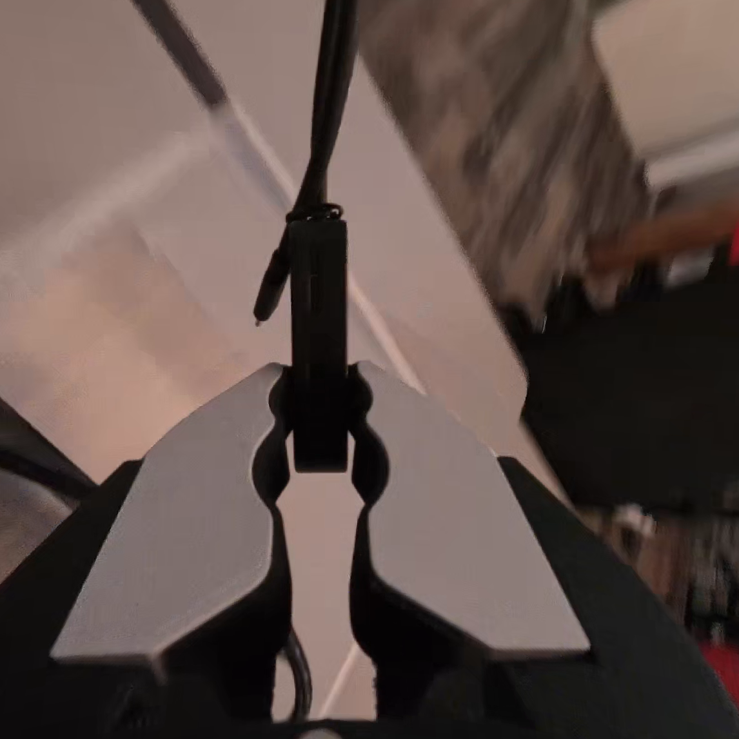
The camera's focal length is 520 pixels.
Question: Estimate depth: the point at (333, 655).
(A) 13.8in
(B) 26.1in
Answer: (A)

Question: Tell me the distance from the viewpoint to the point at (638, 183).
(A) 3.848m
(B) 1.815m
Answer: (A)

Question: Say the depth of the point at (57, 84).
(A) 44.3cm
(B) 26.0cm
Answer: (B)

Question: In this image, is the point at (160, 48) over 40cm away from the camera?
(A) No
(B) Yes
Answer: (A)

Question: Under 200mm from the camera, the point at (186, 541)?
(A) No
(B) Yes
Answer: (B)

